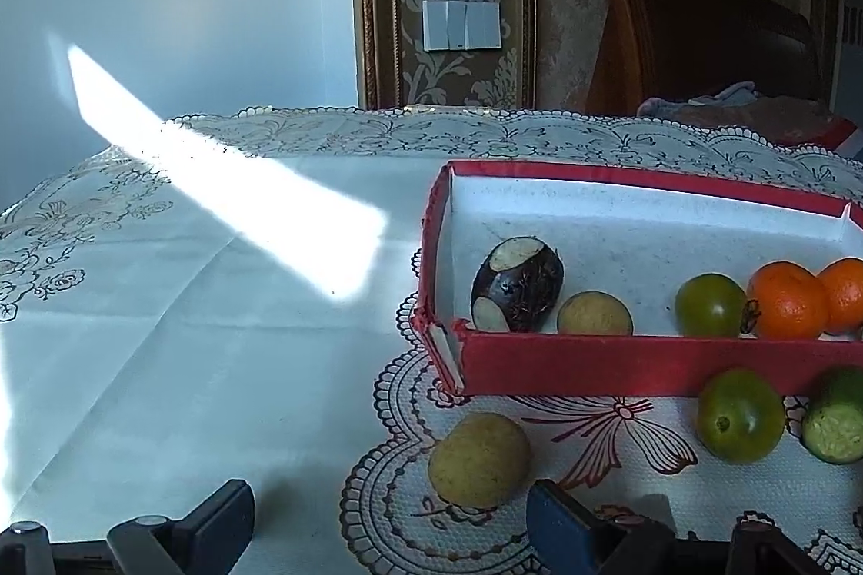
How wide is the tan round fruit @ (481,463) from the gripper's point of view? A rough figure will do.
3 cm
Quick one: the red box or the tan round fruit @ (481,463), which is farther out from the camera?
The red box
